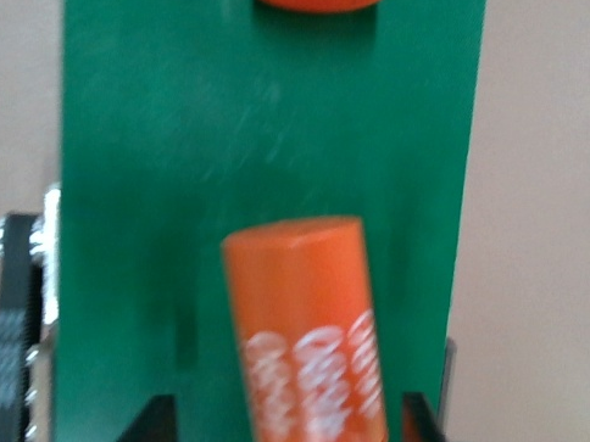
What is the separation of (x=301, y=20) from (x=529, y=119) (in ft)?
0.575

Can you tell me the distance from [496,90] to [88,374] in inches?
9.82

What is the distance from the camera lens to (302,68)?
0.168 metres

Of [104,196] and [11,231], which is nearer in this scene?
[104,196]

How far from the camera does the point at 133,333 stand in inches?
6.61

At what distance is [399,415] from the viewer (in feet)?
0.635

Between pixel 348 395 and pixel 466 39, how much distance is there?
0.445 feet

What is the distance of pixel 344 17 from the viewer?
0.168 meters

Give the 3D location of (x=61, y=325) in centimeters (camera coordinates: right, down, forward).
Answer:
(-7.9, 3.6, 16.3)

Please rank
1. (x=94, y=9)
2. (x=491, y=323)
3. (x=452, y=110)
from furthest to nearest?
(x=491, y=323), (x=452, y=110), (x=94, y=9)

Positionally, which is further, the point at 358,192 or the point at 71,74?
the point at 358,192

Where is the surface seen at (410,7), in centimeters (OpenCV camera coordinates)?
(4.2, -7.8, 17.2)

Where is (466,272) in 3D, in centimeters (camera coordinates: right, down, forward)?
(10.2, 3.0, 27.5)

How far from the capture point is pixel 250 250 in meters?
0.138

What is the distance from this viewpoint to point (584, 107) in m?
0.282

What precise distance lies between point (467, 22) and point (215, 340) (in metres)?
0.151

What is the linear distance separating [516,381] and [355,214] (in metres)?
0.194

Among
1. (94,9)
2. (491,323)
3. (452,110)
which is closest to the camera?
(94,9)

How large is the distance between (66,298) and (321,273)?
8.9 centimetres

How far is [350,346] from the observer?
142 millimetres

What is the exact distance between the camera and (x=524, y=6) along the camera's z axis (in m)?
0.266

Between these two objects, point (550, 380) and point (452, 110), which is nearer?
point (452, 110)

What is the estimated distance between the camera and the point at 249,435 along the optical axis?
7.18 inches
